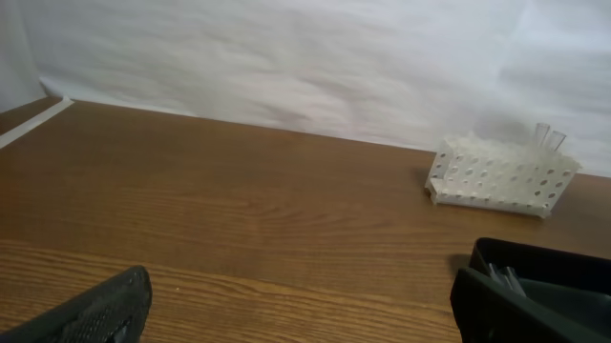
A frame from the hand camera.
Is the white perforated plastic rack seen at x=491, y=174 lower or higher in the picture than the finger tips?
Higher

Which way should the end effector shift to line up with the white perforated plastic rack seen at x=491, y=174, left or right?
Right

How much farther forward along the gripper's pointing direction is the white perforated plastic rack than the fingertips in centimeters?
About 32.8 cm

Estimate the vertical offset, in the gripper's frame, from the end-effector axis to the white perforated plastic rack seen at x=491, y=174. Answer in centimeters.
12.3 cm down

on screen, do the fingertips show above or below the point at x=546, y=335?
Above

